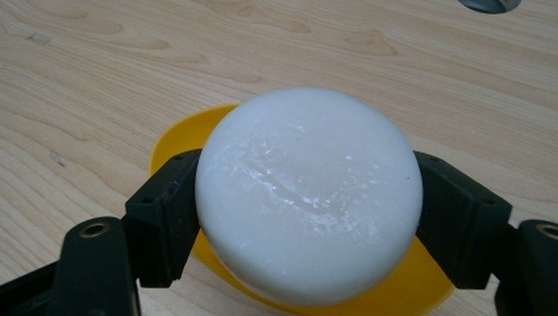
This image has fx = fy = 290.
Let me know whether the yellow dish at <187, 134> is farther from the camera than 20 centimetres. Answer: No
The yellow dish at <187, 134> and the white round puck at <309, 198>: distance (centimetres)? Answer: Close to 8.1 centimetres.
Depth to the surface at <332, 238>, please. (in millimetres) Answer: Around 68 millimetres.
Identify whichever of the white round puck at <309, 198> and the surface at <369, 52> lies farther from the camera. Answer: The surface at <369, 52> is further away.
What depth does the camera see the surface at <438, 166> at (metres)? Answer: I'd estimate 0.082 metres.
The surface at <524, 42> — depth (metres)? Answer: Roughly 0.205 metres from the viewpoint.
